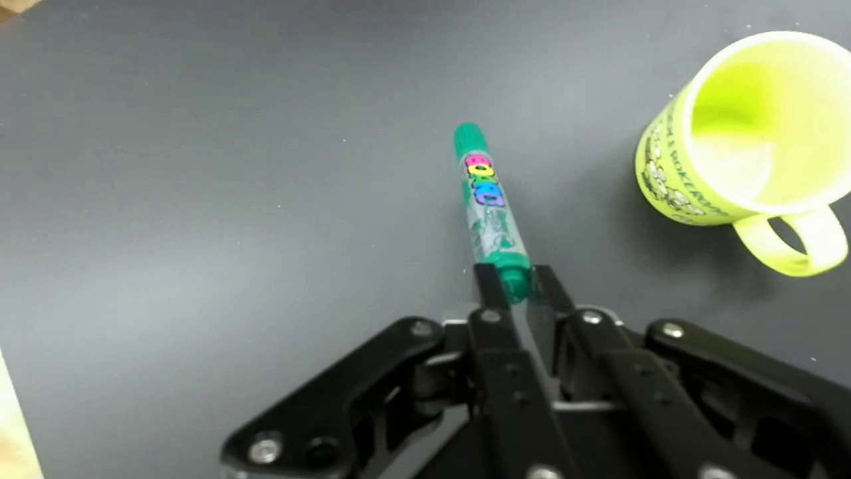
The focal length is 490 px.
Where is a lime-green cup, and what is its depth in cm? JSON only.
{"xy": [742, 155], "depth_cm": 31.4}
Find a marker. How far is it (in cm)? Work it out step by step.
Pixel: (494, 235)
Edge pixels: (468, 221), (508, 206)
Apparent span = sqrt((508 - 468)^2 + (221 - 206)^2) = 43 px
True span: about 1.7 cm
Depth = focal length * true span / apparent span = 490 * 1.7 / 43 = 19.4 cm
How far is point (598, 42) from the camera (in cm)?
33.9
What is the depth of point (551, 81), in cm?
34.3
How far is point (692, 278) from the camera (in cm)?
32.4
